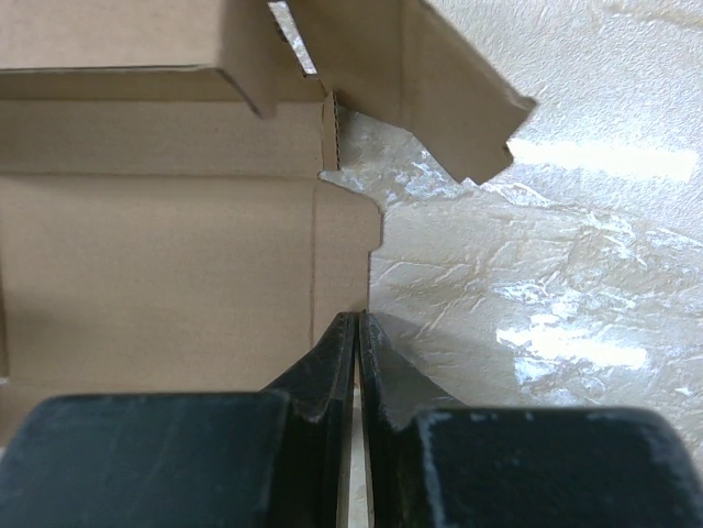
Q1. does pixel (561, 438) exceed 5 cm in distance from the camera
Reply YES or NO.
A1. NO

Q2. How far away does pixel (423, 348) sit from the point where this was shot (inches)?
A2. About 5.9 in

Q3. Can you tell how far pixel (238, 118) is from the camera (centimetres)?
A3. About 14.8 cm

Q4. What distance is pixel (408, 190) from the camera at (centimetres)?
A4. About 14.4 cm

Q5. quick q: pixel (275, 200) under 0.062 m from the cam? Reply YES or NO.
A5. NO

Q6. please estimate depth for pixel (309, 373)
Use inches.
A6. About 3.6 in

